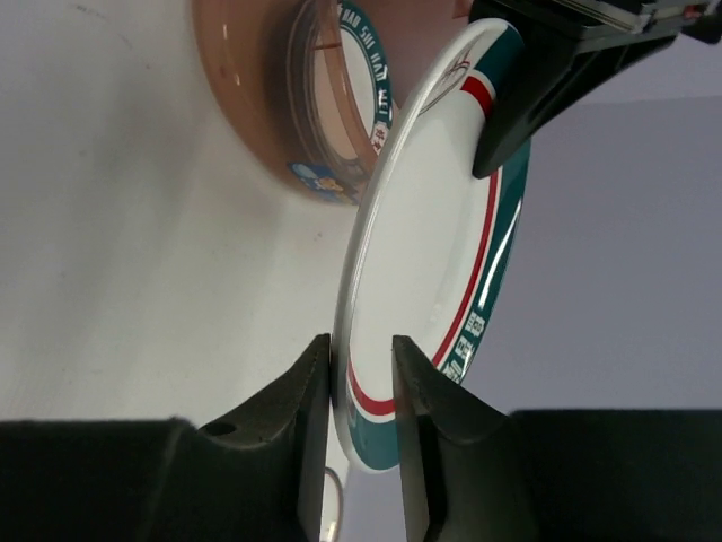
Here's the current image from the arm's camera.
distance from camera to the spot at pixel (685, 346): 0.600 m
distance between the spot at pixel (618, 50) and the spot at pixel (424, 357): 0.196 m
the spot at pixel (185, 110) camera distance: 0.371 m
straight-line distance the spot at pixel (685, 346) to the spot at pixel (185, 110): 0.674 m
closer to camera (the spot at pixel (618, 50) vs the spot at pixel (79, 309)): The spot at pixel (618, 50)
the spot at pixel (351, 273) depth (from camera): 0.131 m
the spot at pixel (424, 357) distance from lens: 0.117 m
depth to the spot at pixel (165, 265): 0.376 m
